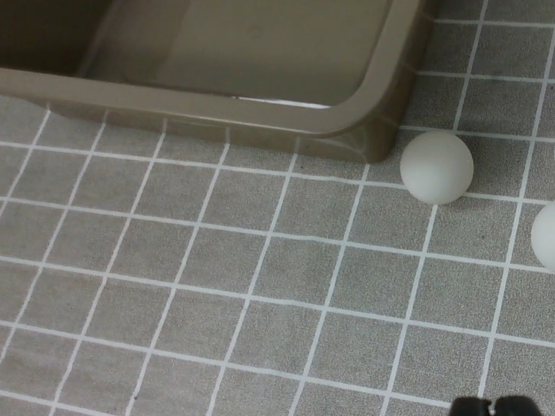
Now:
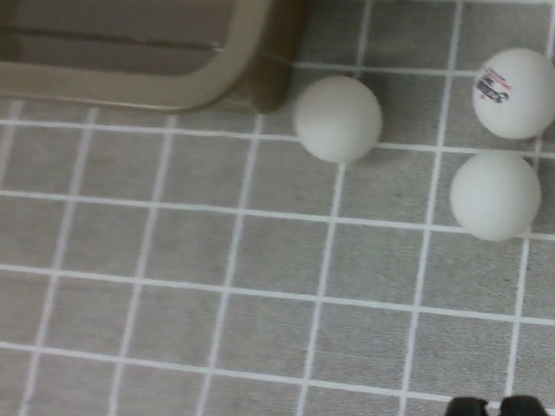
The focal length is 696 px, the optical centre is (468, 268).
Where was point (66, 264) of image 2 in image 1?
[185, 279]
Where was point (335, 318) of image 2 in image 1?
[419, 339]
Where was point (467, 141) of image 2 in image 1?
[546, 195]
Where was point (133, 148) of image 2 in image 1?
[256, 186]
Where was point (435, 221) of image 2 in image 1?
[513, 260]
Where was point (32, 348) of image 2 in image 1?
[146, 350]
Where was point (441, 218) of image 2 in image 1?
[519, 258]
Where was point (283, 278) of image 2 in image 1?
[375, 302]
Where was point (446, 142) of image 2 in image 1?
[527, 195]
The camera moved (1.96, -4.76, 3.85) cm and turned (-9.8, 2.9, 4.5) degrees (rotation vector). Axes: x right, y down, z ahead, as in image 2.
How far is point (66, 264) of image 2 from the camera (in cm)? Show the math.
Same point in image 1: (185, 279)
Lens distortion: small
With the camera's turn undone = (185, 279) rotated by (9.8, -2.9, -4.5) degrees = (137, 183)
Disparity in y = 183 − 264 = -81 px
Pixels from centre = 183 − 268 = -85 px
Depth = (focal length × move down − pixels from centre × move ahead) / disparity = (696 × (-4.76) − (-85) × 3.85) / (-81) = (-3312.96 − (-327.25)) / (-81) = -2985.71 / (-81) = 36.9 cm
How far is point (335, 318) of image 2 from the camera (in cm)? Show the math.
Same point in image 1: (419, 339)
Lens distortion: small
With the camera's turn undone = (419, 339) rotated by (9.8, -2.9, -4.5) degrees = (385, 225)
Disparity in y = 225 − 318 = -93 px
Pixels from centre = 225 − 268 = -43 px
Depth = (focal length × move down − pixels from centre × move ahead) / disparity = (696 × (-4.76) − (-43) × 3.85) / (-93) = (-3312.96 − (-165.55)) / (-93) = -3147.41 / (-93) = 33.8 cm
